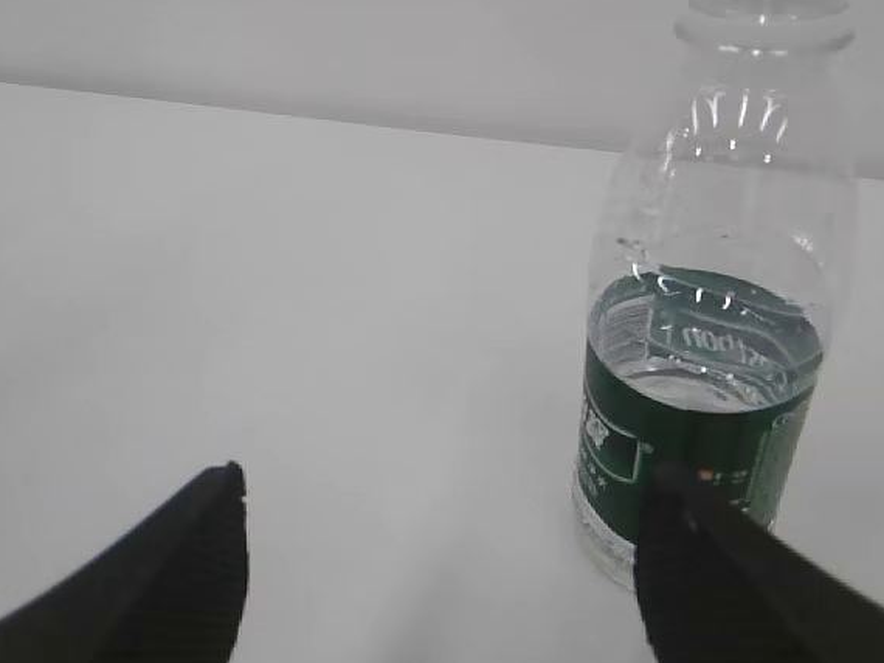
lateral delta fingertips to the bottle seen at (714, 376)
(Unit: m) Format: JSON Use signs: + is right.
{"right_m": 0.065}
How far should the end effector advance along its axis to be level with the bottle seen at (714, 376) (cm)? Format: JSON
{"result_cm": 5.5}
